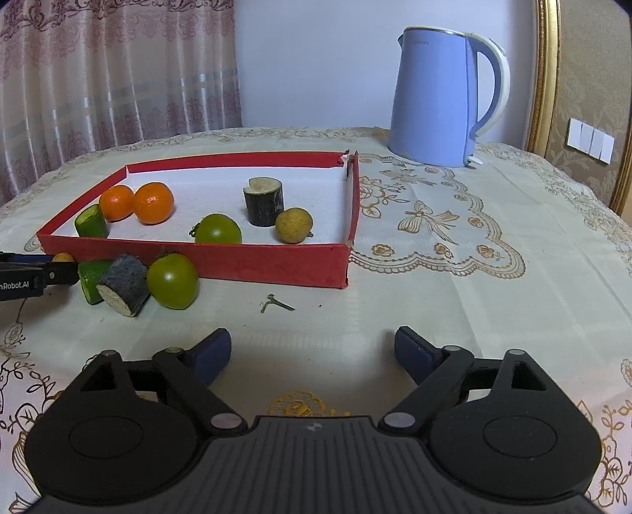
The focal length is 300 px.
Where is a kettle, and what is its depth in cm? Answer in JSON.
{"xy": [435, 125], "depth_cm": 40.0}
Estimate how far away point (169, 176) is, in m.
0.357
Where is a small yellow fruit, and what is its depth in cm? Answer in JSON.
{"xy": [295, 223], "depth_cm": 22.7}
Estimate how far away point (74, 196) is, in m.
0.373
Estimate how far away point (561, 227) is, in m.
0.276
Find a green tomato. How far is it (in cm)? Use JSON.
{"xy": [172, 277], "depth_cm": 17.0}
